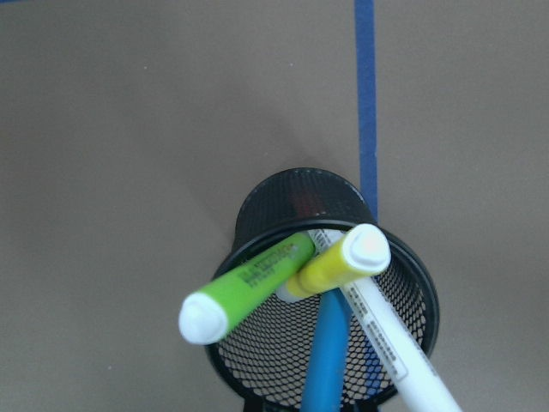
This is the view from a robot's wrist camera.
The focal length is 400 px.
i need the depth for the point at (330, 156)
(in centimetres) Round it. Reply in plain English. The distance between the lens and the point at (330, 156) is 23 centimetres.
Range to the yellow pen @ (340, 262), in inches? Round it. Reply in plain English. The range from the camera to the yellow pen @ (340, 262) is 5 inches.
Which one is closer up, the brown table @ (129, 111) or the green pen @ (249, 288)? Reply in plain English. Looking at the brown table @ (129, 111) and the green pen @ (249, 288), the camera sits closer to the green pen.
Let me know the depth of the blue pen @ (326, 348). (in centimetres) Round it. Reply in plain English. The camera sees the blue pen @ (326, 348) at a depth of 15 centimetres.
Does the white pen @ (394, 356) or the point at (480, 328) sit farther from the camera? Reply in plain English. Of the white pen @ (394, 356) and the point at (480, 328), the one with the larger depth is the point at (480, 328).
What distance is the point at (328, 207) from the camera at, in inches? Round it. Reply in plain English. The distance from the camera to the point at (328, 207) is 6 inches.
